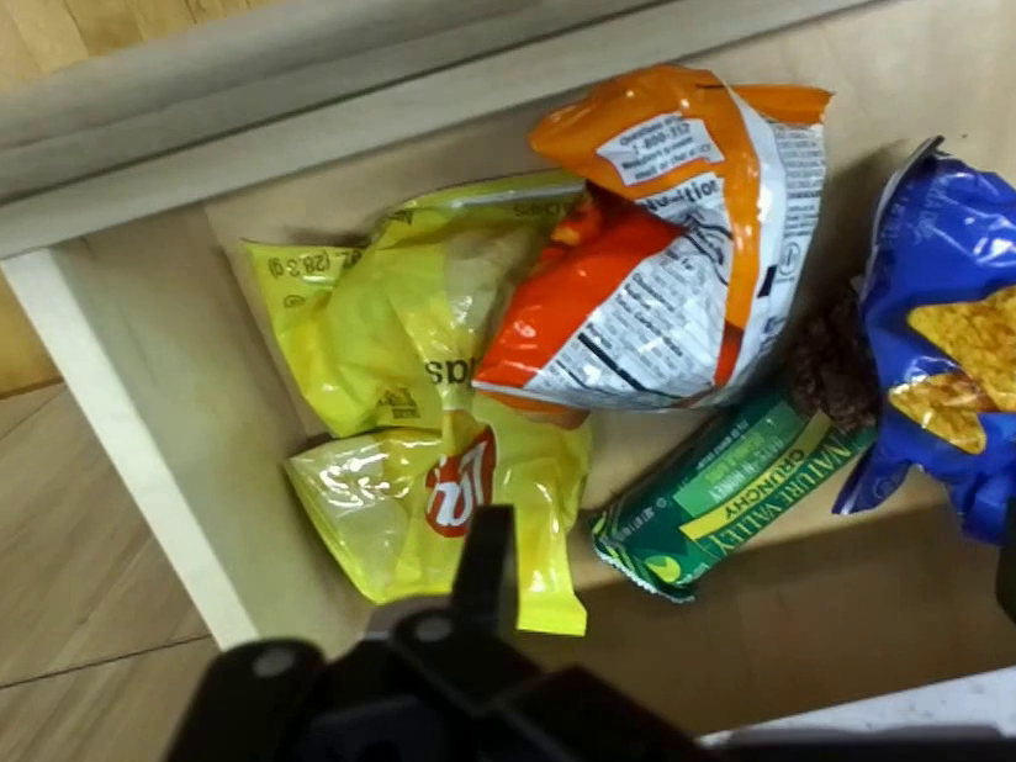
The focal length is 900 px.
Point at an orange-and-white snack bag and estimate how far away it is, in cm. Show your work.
Location: (668, 279)
Endpoints: (619, 408), (701, 69)
Span in the image = sqrt((701 - 619)^2 + (408 - 69)^2) = 349 px
Physical span ≈ 8.9 cm
Depth = focal length * physical span / span in the image = 900 * 8.9 / 349 = 23.0 cm
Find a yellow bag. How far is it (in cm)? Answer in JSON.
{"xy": [408, 334], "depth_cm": 26.8}
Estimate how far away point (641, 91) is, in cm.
21.0
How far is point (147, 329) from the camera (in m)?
0.247
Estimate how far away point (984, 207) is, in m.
0.247
